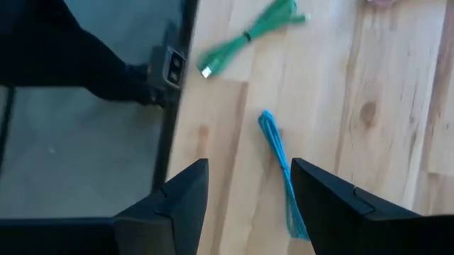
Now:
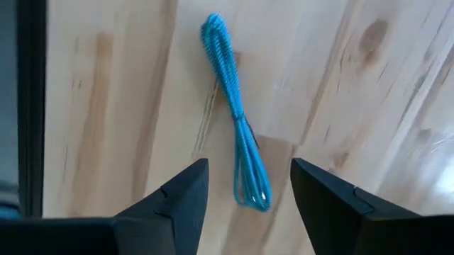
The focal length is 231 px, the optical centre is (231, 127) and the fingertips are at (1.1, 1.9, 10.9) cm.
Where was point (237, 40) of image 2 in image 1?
[280, 122]
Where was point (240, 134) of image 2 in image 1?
[287, 180]
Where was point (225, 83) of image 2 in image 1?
[274, 146]
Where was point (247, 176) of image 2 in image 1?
[294, 211]
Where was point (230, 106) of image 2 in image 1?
[280, 162]
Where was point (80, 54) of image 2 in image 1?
[190, 137]
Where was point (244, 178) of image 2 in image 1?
[293, 214]
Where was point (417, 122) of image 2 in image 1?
[423, 166]
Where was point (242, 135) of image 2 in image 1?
[289, 181]
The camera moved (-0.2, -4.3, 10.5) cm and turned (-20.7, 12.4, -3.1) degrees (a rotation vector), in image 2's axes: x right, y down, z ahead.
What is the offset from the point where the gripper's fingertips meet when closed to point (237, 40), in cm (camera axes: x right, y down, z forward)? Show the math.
Same point in image 1: (280, 122)
Lens distortion: small
Without the rotation = (280, 122) rotated by (20.7, -12.4, 3.1) degrees = (233, 36)
Shift in x = 233 - 237 = -4 px, too small to triangulate
Estimated depth ≈ 17.3 cm
Right of the camera = (x - centre x) * depth / focal length = (237 - 231) * 17.3 / 231 = 0.4 cm
Down from the camera = (y - centre y) * depth / focal length = (40 - 127) * 17.3 / 231 = -6.5 cm
From the fingertips = (right, down, depth) - fingertips = (0.4, -6.5, 17.3) - (1.1, 1.9, 10.9) = (-0.7, -8.4, 6.4) cm
If I closed now, would that point be between the fingertips? no
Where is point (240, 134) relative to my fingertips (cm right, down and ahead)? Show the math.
Same point in image 1: (287, 180)
Lens distortion: small
Without the rotation = (287, 180) rotated by (20.7, -12.4, 3.1) degrees = (234, 96)
Shift in y = 96 - 134 = -38 px
Pixels from centre = 96 - 127 = -31 px
Depth = (focal length * move down - pixels from centre * move ahead) / shift = (231 * (-4.3) - (-31) * 10.5) / (-38) = (-993.3 - (-325.5)) / (-38) = -667.8 / (-38) = 17.6 cm
Right of the camera = (x - centre x) * depth / focal length = (240 - 231) * 17.6 / 231 = 0.7 cm
Down from the camera = (y - centre y) * depth / focal length = (134 - 127) * 17.6 / 231 = 0.5 cm
From the fingertips = (right, down, depth) - fingertips = (0.7, 0.5, 17.6) - (1.1, 1.9, 10.9) = (-0.4, -1.4, 6.7) cm
If I closed now, would that point be between the fingertips? no
